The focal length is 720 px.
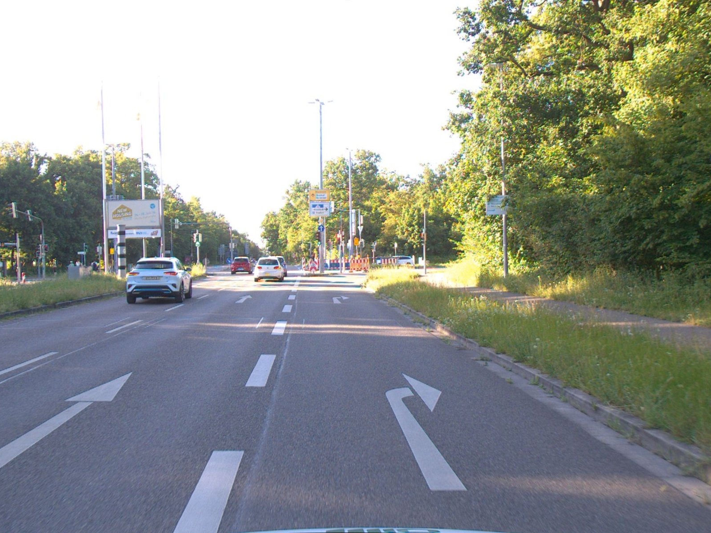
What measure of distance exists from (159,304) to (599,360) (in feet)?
60.4

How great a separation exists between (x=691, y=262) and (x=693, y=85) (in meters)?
4.63

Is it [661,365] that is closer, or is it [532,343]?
[661,365]

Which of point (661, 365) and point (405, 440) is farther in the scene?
point (661, 365)

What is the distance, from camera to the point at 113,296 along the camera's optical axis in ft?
91.1

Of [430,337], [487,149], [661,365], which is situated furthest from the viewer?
[487,149]

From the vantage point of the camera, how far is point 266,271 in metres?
44.6

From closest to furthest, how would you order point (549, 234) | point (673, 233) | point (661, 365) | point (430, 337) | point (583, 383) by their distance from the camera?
point (661, 365), point (583, 383), point (430, 337), point (673, 233), point (549, 234)

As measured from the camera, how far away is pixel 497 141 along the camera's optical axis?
91.8 ft

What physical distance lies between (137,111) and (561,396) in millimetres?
40321

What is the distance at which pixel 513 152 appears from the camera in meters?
31.5

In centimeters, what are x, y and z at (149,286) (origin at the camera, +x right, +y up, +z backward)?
(-658, -61, -2283)

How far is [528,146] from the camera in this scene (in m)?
32.0

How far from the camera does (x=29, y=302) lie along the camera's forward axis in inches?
770

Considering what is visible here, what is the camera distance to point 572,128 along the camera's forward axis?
88.9ft

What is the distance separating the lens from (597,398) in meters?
7.62

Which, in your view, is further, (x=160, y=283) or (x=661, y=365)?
(x=160, y=283)

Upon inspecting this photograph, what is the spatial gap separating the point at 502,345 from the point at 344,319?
24.8 feet

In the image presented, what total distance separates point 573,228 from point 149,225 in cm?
2635

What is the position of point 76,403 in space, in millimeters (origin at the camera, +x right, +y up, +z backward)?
(-3059, -1428, -7833)

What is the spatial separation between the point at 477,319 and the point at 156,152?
31825 mm

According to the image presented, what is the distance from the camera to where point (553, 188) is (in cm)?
2447

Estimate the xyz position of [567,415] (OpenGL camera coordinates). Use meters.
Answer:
(2.19, -1.46, -7.45)
